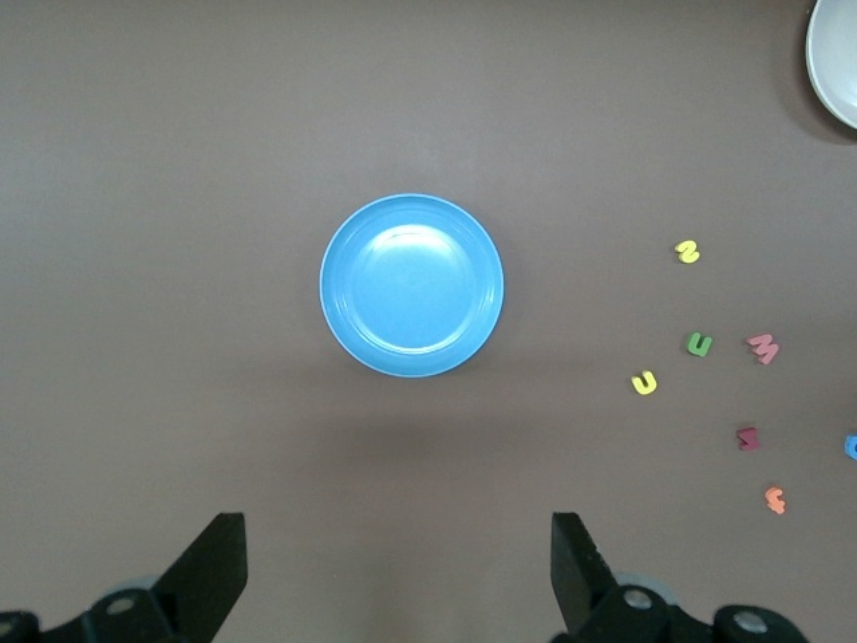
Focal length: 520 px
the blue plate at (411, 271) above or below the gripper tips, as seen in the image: above
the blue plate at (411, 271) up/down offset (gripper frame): up: 88 millimetres
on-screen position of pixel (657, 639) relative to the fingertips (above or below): below
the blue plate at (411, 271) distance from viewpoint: 573 millimetres
